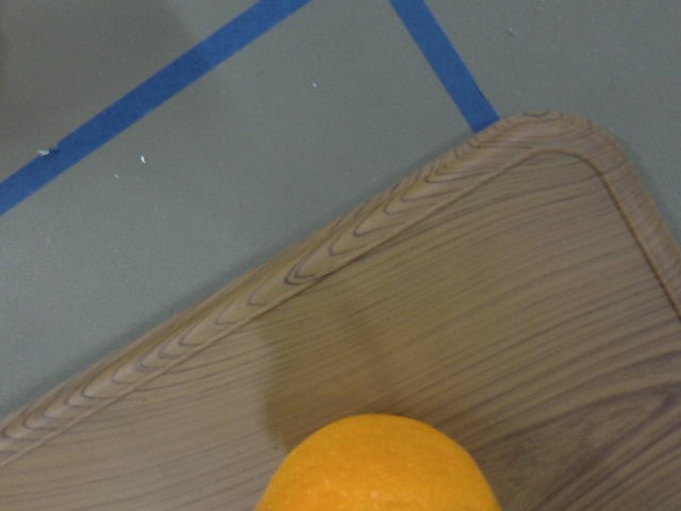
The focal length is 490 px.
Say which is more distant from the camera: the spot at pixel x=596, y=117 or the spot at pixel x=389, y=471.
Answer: The spot at pixel x=596, y=117.
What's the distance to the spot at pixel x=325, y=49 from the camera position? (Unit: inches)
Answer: 6.8 in.
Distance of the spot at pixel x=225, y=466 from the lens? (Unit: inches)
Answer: 6.7 in.
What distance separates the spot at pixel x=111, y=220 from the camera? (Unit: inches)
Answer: 7.0 in.
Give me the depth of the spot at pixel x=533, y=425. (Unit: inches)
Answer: 6.5 in.
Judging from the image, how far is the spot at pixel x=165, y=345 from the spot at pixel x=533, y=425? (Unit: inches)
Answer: 5.0 in.
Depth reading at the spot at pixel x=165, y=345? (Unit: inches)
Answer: 6.7 in.
